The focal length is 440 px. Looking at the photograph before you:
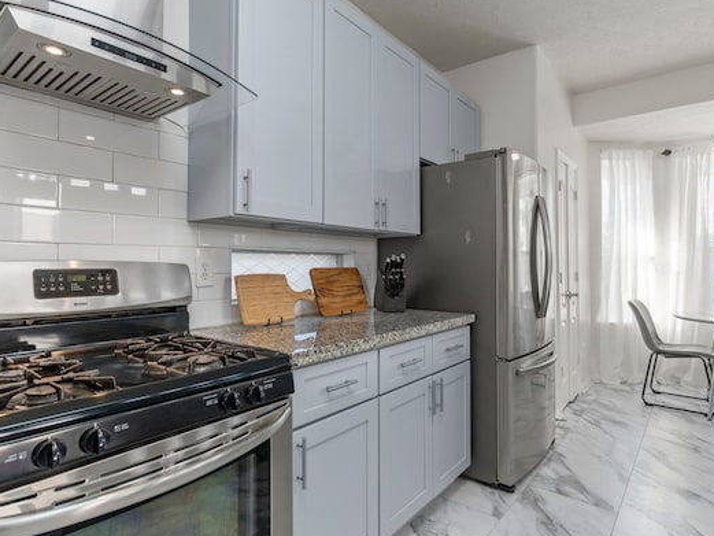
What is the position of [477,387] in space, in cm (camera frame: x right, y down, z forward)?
(63, 63, 235)

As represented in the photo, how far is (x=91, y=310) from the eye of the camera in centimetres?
135

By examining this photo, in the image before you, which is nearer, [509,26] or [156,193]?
[156,193]

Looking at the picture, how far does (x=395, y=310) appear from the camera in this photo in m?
2.39

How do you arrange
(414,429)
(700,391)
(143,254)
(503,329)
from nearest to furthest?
(143,254), (414,429), (503,329), (700,391)

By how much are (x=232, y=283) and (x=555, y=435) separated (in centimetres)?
244

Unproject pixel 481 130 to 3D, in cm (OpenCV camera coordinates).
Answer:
(90, -100, 326)

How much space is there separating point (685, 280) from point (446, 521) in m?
3.67

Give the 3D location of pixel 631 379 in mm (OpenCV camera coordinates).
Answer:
(2679, 1089, 4387)

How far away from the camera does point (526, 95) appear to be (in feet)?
10.1

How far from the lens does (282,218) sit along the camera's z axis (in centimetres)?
172

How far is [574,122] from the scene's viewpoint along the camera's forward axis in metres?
3.98

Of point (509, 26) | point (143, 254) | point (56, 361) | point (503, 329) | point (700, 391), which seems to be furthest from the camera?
point (700, 391)

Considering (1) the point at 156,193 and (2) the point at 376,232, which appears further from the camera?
(2) the point at 376,232

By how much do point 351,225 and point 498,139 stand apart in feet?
5.49

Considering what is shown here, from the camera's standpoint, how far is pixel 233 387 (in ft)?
3.58

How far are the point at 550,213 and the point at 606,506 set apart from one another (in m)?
1.70

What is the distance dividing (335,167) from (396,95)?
69 centimetres

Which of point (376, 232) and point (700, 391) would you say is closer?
point (376, 232)

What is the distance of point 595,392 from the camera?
13.4 feet

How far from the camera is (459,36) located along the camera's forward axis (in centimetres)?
297

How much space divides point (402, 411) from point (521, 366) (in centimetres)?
86

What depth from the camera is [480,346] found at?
2.33 m
